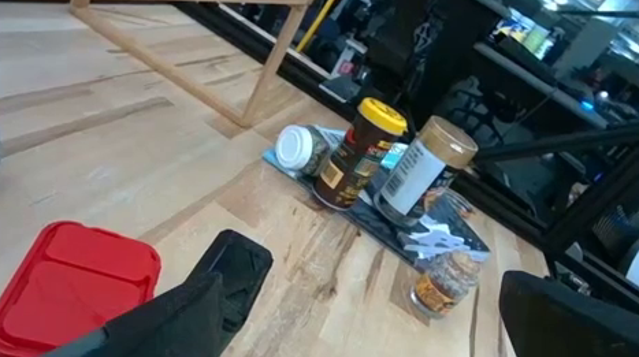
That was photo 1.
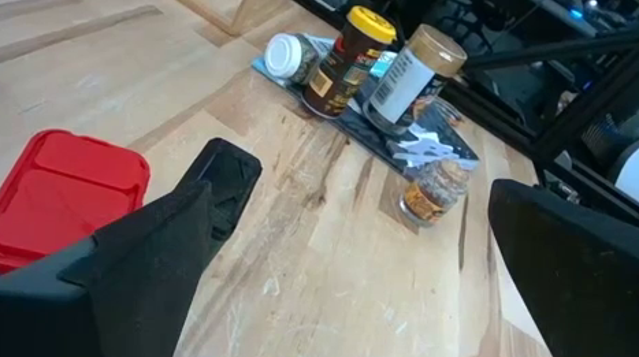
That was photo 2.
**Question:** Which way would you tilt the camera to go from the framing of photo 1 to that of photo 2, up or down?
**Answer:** down

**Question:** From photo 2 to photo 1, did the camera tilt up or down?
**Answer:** up

